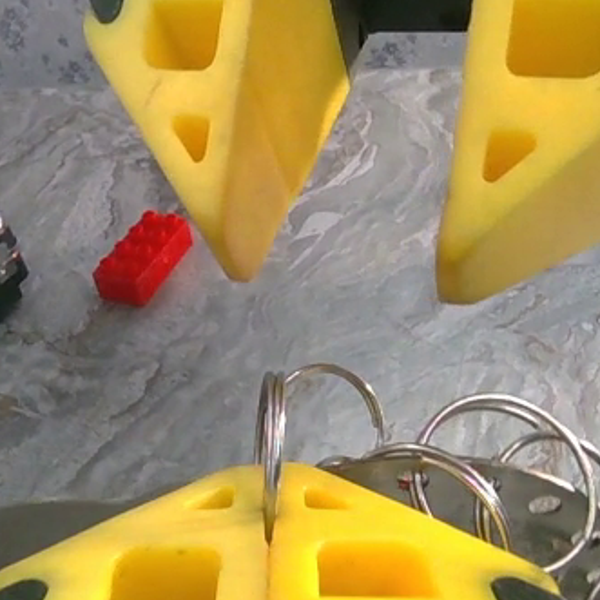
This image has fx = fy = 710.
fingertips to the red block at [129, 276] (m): 0.325
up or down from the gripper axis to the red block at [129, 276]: down
